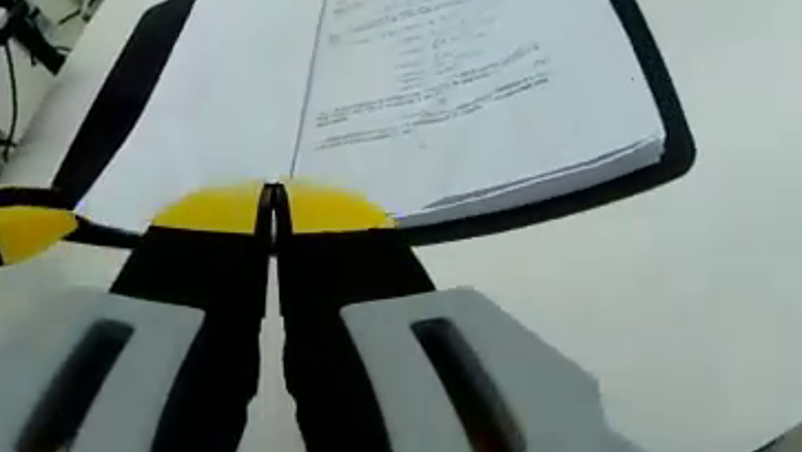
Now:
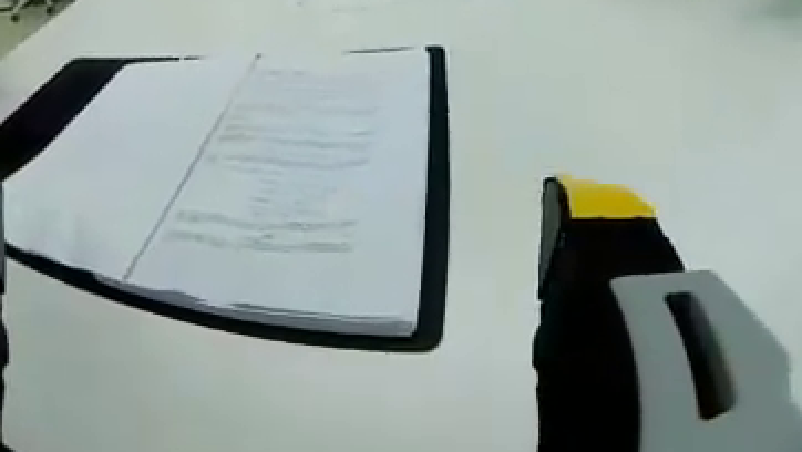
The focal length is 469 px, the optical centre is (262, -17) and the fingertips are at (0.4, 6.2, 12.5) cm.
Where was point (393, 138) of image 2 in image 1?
out of view
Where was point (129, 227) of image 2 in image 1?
[266, 157]
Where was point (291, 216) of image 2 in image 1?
[453, 68]
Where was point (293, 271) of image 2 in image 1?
[488, 132]
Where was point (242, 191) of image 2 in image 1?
[383, 62]
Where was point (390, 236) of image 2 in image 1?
[586, 44]
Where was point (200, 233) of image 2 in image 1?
[353, 131]
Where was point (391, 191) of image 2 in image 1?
out of view
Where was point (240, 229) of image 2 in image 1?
[399, 107]
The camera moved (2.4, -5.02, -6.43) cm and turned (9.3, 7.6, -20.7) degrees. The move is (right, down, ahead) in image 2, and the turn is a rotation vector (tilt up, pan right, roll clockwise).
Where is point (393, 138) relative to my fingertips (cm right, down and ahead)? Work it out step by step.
In image 1: out of view, so can't triangulate
Estimated depth ≈ 33.7 cm
Right of the camera ≈ 10.1 cm
Down from the camera ≈ 11.9 cm
Offset = (right, down, depth) - fingertips = (10.1, 11.9, 33.7) - (0.4, 6.2, 12.5) = (9.7, 5.7, 21.2) cm
Would the fingertips close on that exact spot? no
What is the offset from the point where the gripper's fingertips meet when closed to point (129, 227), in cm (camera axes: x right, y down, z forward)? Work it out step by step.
In image 1: (266, 157)
Lens distortion: too large to triangulate
Estimated depth ≈ 30.3 cm
Right of the camera ≈ -9.8 cm
Down from the camera ≈ 18.0 cm
Offset = (right, down, depth) - fingertips = (-9.8, 18.0, 30.3) - (0.4, 6.2, 12.5) = (-10.2, 11.8, 17.8) cm
Would the fingertips close on that exact spot? no
